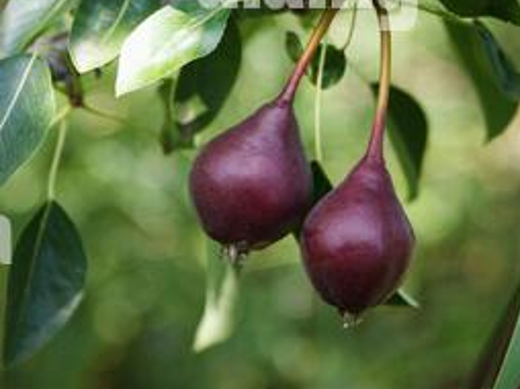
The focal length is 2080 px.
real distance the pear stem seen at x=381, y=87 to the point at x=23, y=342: 20 centimetres
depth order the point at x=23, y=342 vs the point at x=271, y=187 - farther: the point at x=23, y=342
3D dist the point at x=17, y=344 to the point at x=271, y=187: 17 centimetres
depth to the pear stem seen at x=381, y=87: 78 centimetres
